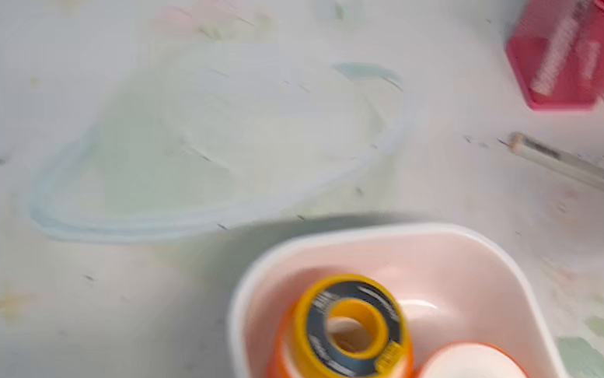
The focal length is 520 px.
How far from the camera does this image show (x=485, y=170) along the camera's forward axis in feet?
1.306

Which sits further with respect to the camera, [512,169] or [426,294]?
[512,169]

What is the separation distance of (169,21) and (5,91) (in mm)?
116

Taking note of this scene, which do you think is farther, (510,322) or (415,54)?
(415,54)

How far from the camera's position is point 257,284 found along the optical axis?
0.255 metres

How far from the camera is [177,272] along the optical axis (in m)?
0.322

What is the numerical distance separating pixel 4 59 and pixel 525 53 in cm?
38.1

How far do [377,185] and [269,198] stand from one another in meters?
0.077

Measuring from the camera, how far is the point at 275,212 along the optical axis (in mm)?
352

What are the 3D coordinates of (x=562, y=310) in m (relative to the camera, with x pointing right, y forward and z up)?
(0.184, 0.339, -0.079)

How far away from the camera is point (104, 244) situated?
327 mm

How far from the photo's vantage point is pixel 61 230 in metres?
0.329

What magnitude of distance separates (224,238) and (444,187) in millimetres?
161

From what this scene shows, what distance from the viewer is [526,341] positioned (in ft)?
0.876

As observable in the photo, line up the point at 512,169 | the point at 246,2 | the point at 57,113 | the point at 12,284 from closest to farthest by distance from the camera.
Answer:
the point at 12,284
the point at 57,113
the point at 512,169
the point at 246,2

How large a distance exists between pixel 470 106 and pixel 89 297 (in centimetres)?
30.8

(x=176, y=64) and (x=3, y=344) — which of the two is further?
(x=176, y=64)

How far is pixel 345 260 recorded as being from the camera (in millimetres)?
288

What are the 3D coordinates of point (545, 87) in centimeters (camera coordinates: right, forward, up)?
(20.2, 43.2, 7.7)

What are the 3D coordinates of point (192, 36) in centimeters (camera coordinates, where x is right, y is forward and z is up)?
(-7.4, 42.6, 9.6)

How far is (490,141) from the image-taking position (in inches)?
16.36

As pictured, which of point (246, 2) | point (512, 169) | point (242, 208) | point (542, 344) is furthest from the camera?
point (246, 2)

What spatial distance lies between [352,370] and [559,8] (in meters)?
0.328
